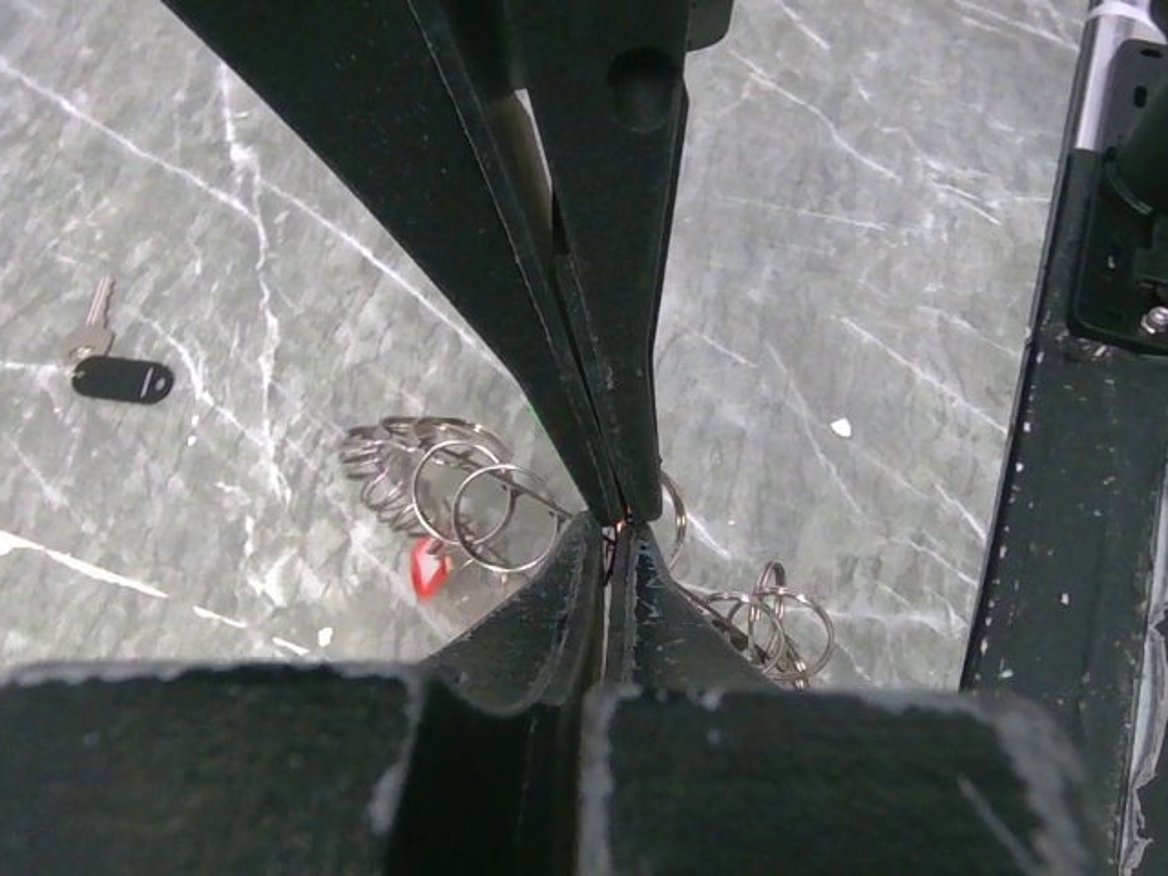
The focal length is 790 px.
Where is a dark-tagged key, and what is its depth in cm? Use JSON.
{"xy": [112, 378], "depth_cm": 38.2}
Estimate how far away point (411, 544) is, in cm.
34.8
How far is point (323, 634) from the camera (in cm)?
33.3
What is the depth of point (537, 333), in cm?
10.5
